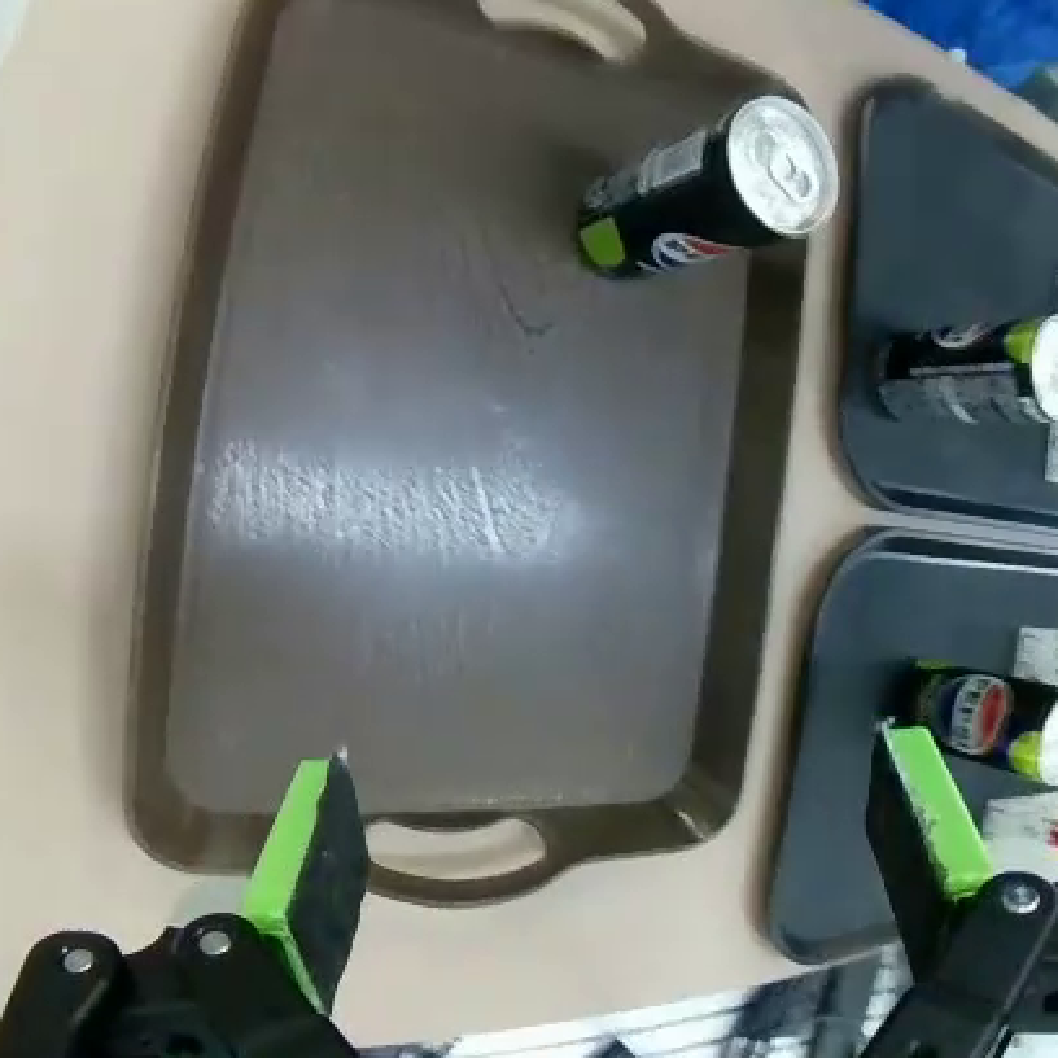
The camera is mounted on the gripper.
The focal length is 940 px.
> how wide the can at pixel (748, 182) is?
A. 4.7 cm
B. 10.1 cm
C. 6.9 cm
A
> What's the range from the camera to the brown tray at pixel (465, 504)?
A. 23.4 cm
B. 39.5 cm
B
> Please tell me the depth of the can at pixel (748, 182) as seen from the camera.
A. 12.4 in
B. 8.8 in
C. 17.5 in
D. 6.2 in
A
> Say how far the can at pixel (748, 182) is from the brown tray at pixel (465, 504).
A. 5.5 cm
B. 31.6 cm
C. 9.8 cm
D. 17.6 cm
D
